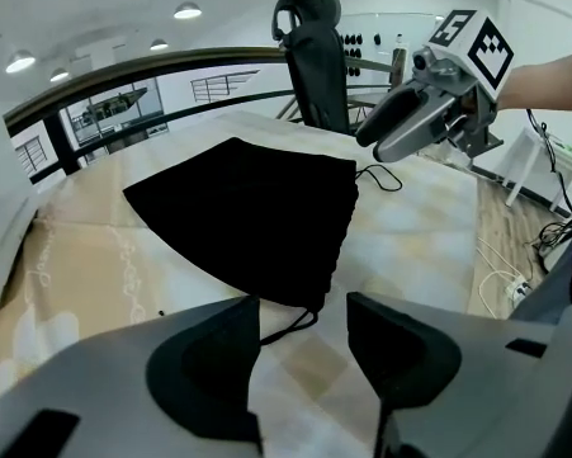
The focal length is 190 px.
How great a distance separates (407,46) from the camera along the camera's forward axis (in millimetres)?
1344

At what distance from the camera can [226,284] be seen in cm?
15.4

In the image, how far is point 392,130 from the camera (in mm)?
158

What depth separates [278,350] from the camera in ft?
0.388

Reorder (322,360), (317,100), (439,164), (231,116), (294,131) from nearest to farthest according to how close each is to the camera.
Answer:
1. (322,360)
2. (439,164)
3. (294,131)
4. (317,100)
5. (231,116)

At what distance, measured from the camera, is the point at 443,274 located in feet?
0.457

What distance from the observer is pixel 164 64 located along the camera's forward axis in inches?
18.38

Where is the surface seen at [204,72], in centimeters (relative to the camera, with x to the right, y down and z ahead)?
(-259.7, -462.3, 449.8)

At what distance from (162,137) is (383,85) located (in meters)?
2.234

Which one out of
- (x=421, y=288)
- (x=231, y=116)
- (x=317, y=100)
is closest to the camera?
(x=421, y=288)

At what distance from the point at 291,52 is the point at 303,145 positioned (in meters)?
0.333

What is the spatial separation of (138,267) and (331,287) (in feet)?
0.601

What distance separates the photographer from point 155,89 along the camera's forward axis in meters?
4.506

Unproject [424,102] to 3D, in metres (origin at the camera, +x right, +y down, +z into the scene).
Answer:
(0.135, -0.122, 0.134)

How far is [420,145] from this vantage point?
0.479ft

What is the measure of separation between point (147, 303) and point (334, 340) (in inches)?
5.88

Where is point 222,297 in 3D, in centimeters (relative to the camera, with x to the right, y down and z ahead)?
(-5.0, 5.5, 14.8)

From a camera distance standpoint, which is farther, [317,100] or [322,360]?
[317,100]

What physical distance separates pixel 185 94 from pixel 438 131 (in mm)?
7484

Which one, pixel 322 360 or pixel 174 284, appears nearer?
pixel 322 360

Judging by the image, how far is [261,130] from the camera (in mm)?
454

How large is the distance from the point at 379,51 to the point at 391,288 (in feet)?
15.842

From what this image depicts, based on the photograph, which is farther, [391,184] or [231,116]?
[231,116]
